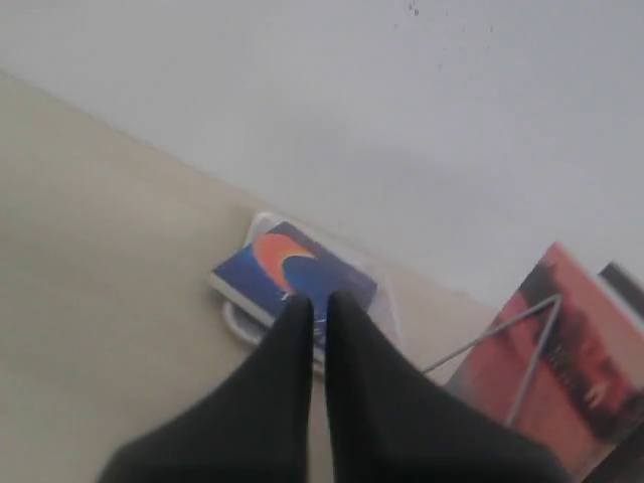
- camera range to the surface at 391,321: 57.5cm.
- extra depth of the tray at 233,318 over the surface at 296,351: 35.3cm.
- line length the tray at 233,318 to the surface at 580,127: 48.3cm.
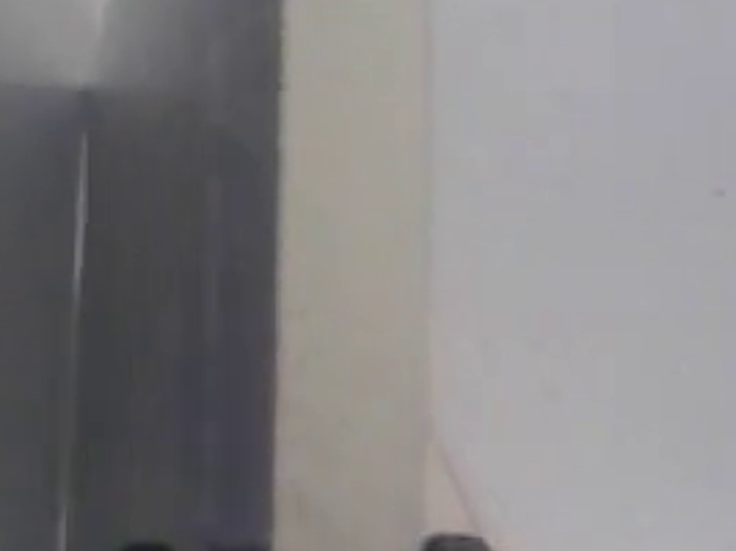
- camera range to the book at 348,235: 9.8cm.
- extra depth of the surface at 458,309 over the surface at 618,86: 7.8cm.
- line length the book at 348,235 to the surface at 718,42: 22.8cm.
